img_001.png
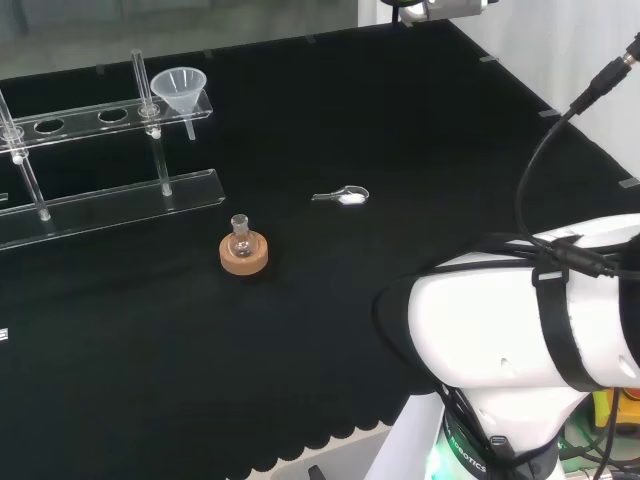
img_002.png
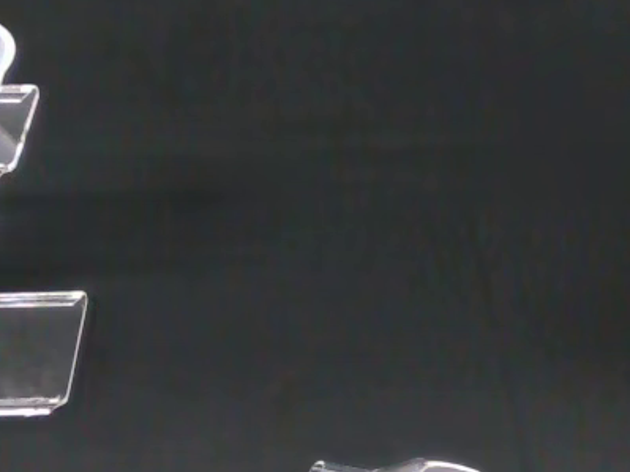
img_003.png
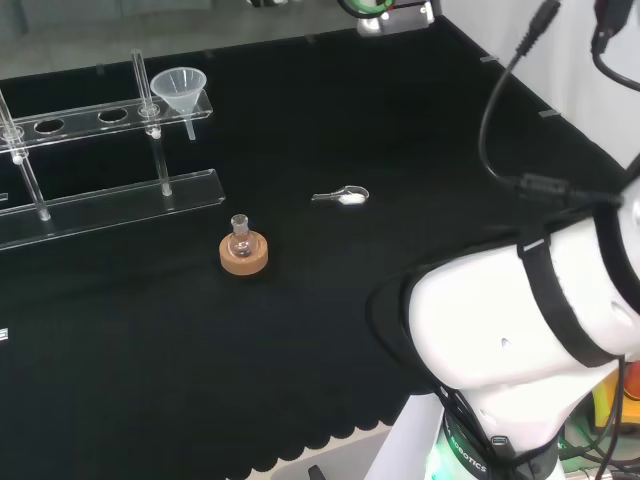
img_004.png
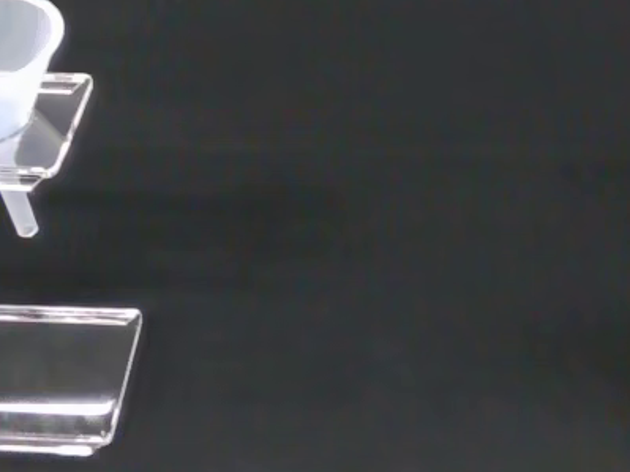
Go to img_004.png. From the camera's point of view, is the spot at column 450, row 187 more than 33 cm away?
Yes.
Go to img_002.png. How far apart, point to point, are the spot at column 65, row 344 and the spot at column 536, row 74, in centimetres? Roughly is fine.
49 cm.
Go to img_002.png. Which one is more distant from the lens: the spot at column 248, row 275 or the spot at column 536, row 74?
The spot at column 536, row 74.
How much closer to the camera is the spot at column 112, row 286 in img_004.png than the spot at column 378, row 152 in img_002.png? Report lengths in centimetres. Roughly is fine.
19 cm.
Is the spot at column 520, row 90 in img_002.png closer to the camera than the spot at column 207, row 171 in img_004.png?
No.
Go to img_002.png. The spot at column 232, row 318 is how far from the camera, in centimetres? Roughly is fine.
66 cm.
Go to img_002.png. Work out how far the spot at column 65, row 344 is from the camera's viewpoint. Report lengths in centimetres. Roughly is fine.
64 cm.
